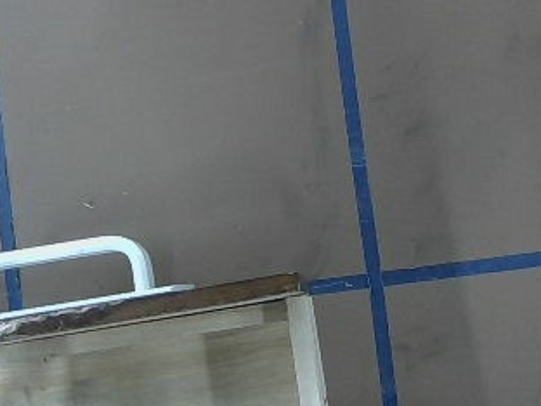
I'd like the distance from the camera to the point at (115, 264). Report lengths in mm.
550
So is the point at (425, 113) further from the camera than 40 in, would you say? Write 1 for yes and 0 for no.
0
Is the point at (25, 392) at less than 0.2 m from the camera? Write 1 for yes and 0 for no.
0
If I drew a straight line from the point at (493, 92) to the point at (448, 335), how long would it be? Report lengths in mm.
164
